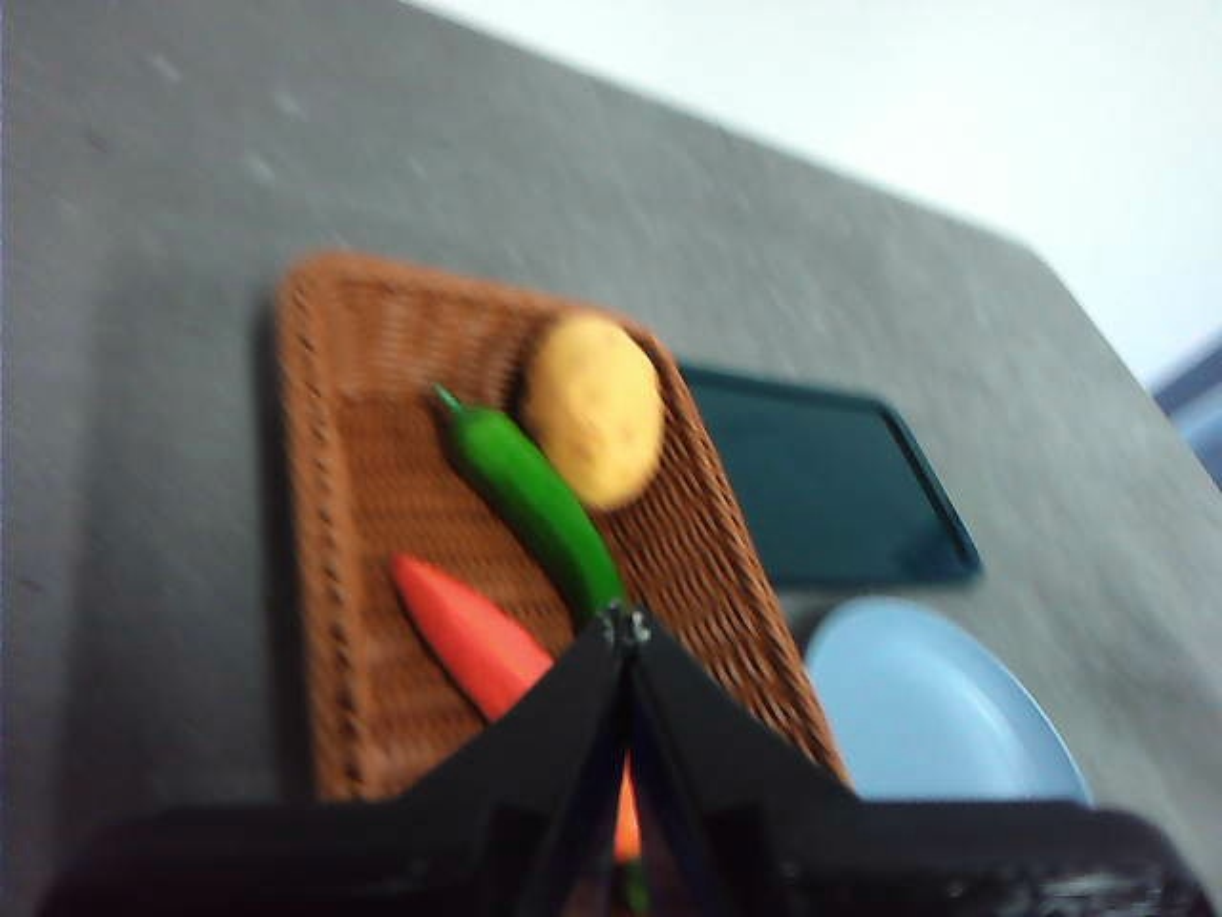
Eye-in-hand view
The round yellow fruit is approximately 7 centimeters in width.
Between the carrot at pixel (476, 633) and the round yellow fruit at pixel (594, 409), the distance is 11 centimeters.
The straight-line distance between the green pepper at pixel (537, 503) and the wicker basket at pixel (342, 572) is 11 centimeters.
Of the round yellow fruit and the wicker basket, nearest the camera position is the wicker basket.
